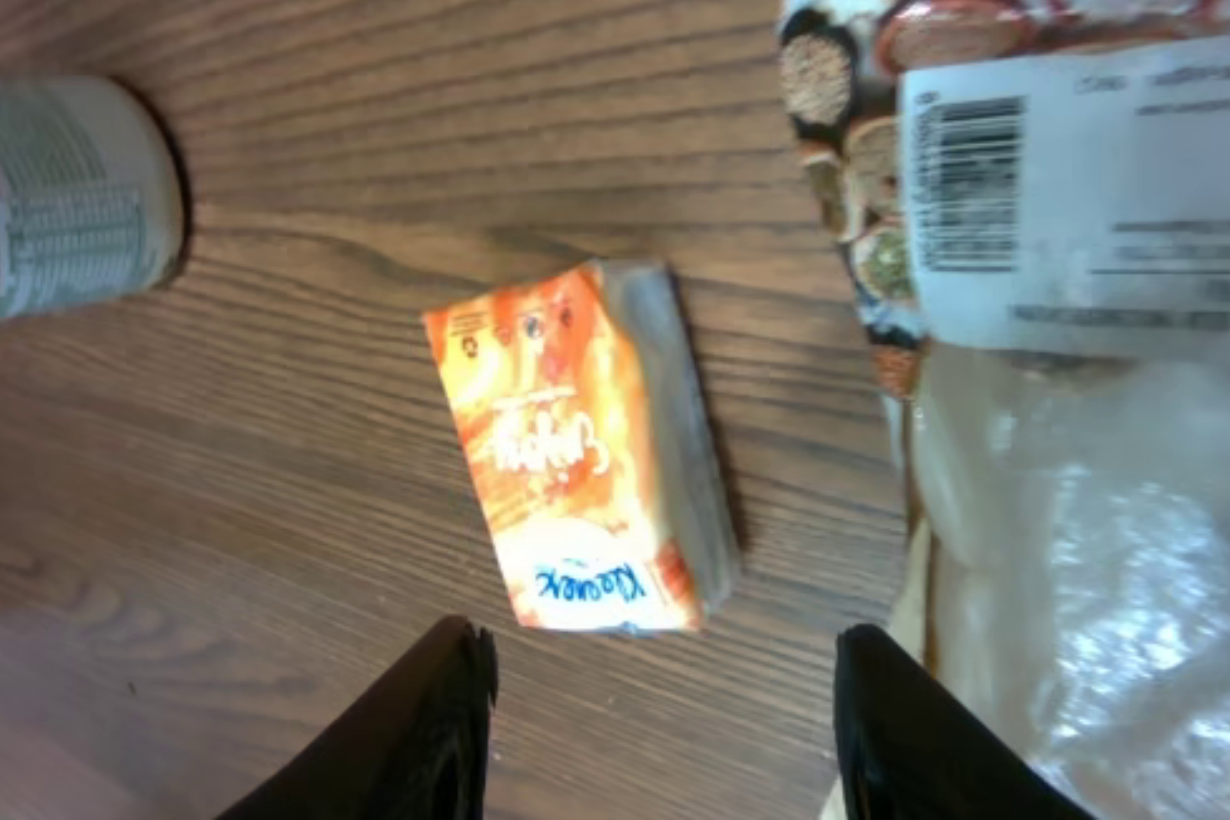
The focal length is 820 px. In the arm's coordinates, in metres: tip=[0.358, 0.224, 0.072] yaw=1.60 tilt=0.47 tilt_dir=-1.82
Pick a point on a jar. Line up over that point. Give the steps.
Jar: at (31, 179)
Where the gripper would land: (860, 429)
Offset right in the picture ≈ -0.205 m
Offset up in the picture ≈ 0.044 m
Picture right, in the arm's axes = (cos(yaw), sin(yaw)) = (cos(1.60), sin(1.60)) = (-0.029, 1.000)
Picture up, in the arm's axes = (-sin(yaw), cos(yaw)) = (-1.000, -0.029)
Move = offset right · picture right + offset up · picture up = -0.205 · (-0.029, 1.000) + 0.044 · (-1.000, -0.029) = (-0.038, -0.206) m
Target = tip + move = (0.358, 0.224) + (-0.038, -0.206) = (0.320, 0.018) m
Distance to move = √((-0.038)² + (-0.206)²) = 0.209 m
Lined up before moving (within 0.02 m)? 0.209 ≥ 0.02, so no
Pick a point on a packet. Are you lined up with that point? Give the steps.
Packet: at (564, 350)
Where the gripper would land: (860, 429)
Offset right in the picture ≈ -0.053 m
Offset up in the picture ≈ 0.016 m
Picture right, in the arm's axes = (cos(yaw), sin(yaw)) = (cos(1.60), sin(1.60)) = (-0.029, 1.000)
Picture up, in the arm's axes = (-sin(yaw), cos(yaw)) = (-1.000, -0.029)
Move = offset right · picture right + offset up · picture up = -0.053 · (-0.029, 1.000) + 0.016 · (-1.000, -0.029) = (-0.014, -0.053) m
Target = tip + move = (0.358, 0.224) + (-0.014, -0.053) = (0.344, 0.171) m
Distance to move = √((-0.014)² + (-0.053)²) = 0.055 m
Lined up (within 0.02 m)? 0.055 ≥ 0.02, so no
